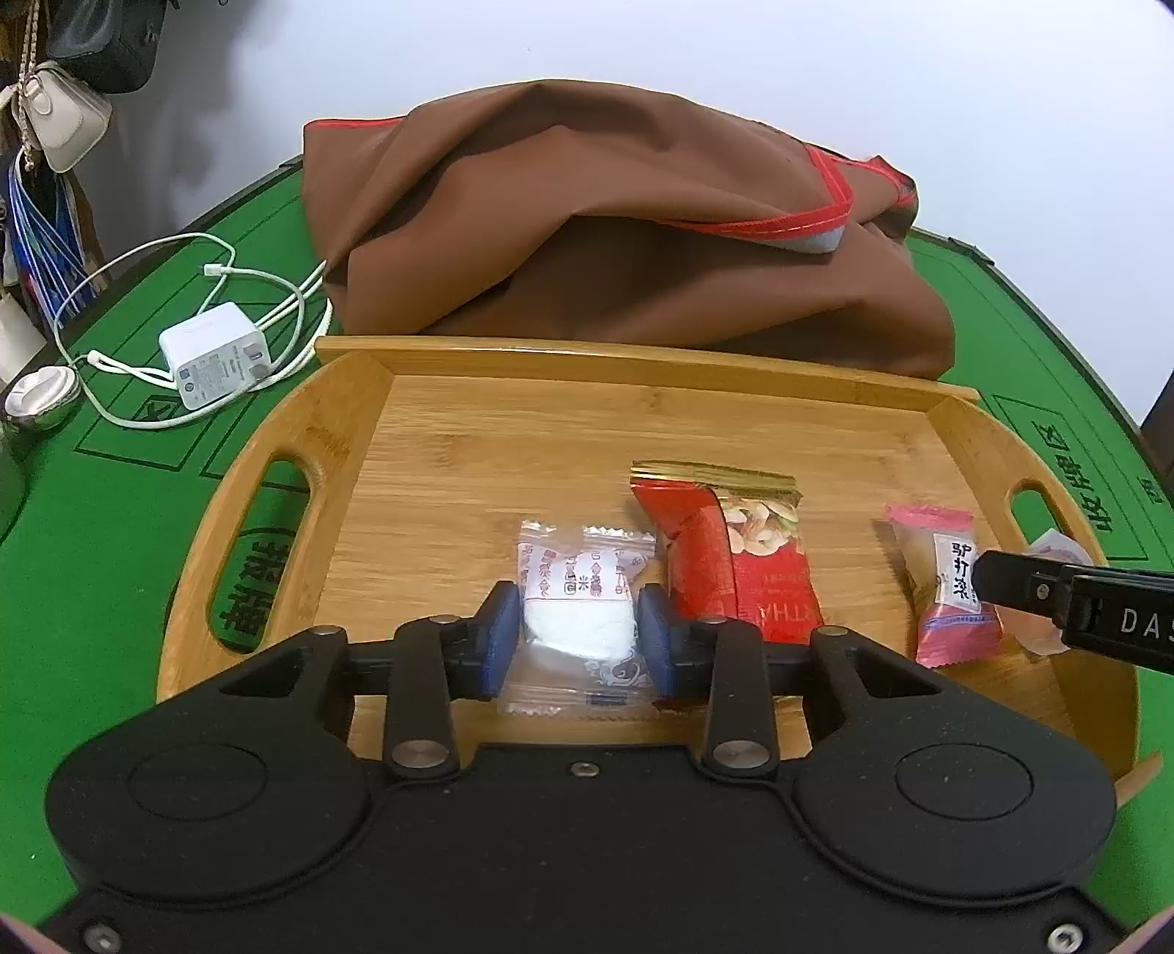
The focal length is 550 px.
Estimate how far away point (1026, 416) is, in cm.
32.3
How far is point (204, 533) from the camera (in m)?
0.14
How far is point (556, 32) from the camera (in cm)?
51.4
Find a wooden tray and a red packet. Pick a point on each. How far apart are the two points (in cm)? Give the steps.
Wooden tray: at (425, 445), depth: about 22.6 cm
Red packet: at (727, 525), depth: about 16.2 cm
Gap in the image plane: about 11.4 cm
Depth gap = 22.6 - 16.2 = 6.4 cm
Distance = sqrt(gap in the image plane^2 + depth gap^2) = sqrt(11.4^2 + 6.4^2) = 13.1 cm
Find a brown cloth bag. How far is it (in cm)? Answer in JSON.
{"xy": [569, 210], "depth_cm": 20.2}
